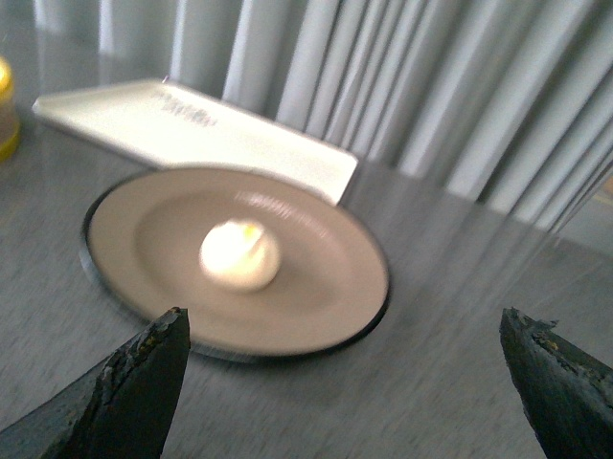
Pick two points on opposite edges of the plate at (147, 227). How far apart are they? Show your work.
Actual size: about 20.5 cm
Edges: (89, 253), (387, 272)
Size in pixels = sqrt((387 - 89)^2 + (272 - 253)^2) = 299 px
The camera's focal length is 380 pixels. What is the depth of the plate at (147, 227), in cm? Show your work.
Distance = focal length * actual size / size in pixels = 380 * 20.5 / 299 = 26.1 cm
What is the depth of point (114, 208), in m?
0.27
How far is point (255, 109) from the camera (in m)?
0.72
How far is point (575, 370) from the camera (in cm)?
7.4
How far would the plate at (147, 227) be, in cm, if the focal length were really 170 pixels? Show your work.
Distance = focal length * actual size / size in pixels = 170 * 20.5 / 299 = 11.7 cm
